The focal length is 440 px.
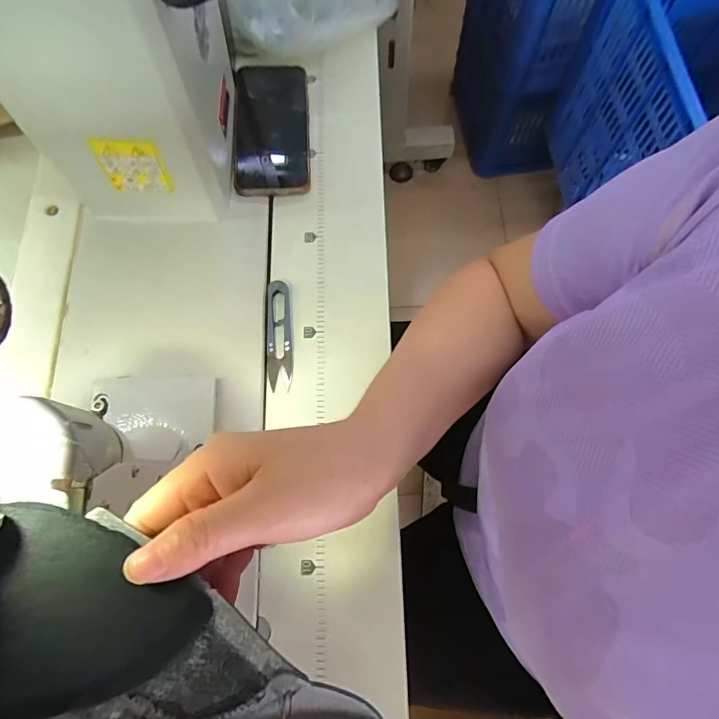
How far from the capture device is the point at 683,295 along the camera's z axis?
0.19 m

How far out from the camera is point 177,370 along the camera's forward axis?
0.39 meters

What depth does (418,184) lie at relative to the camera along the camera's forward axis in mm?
1307

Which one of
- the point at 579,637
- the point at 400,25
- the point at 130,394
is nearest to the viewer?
the point at 579,637

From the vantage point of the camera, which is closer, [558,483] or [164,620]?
[164,620]

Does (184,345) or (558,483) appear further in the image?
(184,345)

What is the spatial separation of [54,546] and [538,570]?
0.22m

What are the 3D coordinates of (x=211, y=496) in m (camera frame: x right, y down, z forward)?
(-0.065, 0.060, 0.193)

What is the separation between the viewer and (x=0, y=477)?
0.19 m

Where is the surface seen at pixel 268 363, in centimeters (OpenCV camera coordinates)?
(-8.3, 0.4, 40.0)

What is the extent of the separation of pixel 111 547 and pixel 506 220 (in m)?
1.39

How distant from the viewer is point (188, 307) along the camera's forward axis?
0.41 metres

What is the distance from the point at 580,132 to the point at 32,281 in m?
1.14

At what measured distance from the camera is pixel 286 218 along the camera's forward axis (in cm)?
44.2

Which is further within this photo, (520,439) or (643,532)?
(520,439)

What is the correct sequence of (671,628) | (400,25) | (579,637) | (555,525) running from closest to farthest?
(671,628), (579,637), (555,525), (400,25)

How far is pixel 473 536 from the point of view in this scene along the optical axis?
1.399 ft

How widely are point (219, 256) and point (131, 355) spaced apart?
0.12 metres

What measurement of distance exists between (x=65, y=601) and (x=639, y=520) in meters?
0.24

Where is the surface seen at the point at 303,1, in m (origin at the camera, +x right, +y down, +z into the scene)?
(-0.057, -0.365, 0.448)

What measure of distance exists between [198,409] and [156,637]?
0.728 ft

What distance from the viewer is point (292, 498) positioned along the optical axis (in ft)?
0.60

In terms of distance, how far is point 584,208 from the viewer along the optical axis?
0.919 feet
